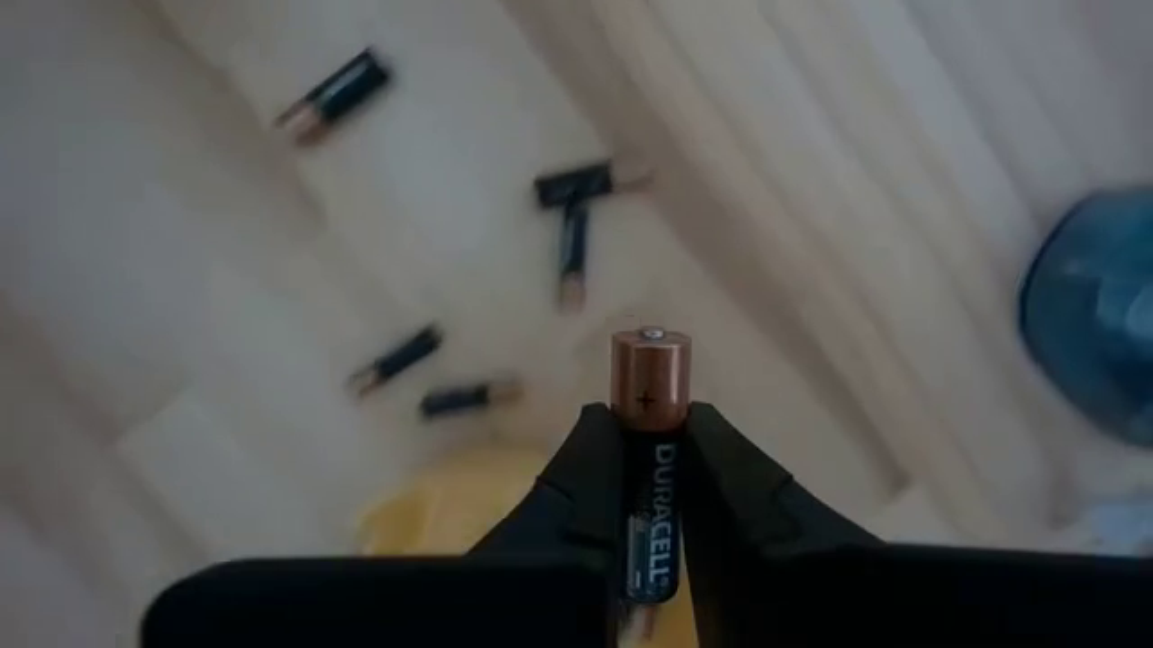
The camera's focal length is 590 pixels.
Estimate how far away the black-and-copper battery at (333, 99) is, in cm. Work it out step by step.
Real size ≈ 4.5 cm
Endpoints: (290, 134), (379, 63)
Size in the image = sqrt((379 - 290)^2 + (134 - 63)^2) = 114 px
Depth = focal length * real size / size in the image = 590 * 4.5 / 114 = 23.3 cm
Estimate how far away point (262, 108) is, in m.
0.238
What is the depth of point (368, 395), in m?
0.253
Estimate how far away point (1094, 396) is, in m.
0.263
